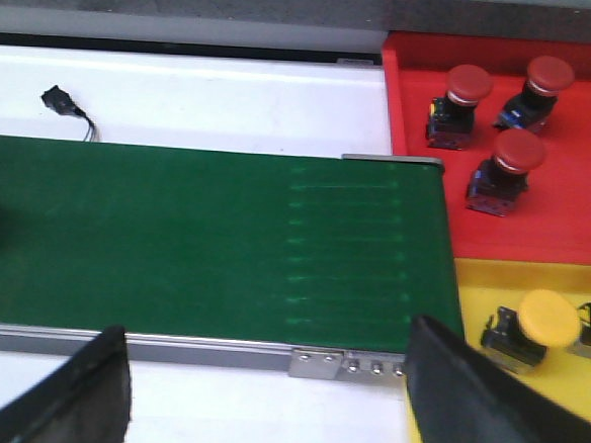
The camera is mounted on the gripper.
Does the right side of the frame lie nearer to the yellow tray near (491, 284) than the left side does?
Yes
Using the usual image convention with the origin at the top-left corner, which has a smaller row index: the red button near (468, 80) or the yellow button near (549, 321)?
The red button
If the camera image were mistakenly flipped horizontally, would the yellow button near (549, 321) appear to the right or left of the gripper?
Left
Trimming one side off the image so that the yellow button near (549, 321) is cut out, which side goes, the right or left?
Right
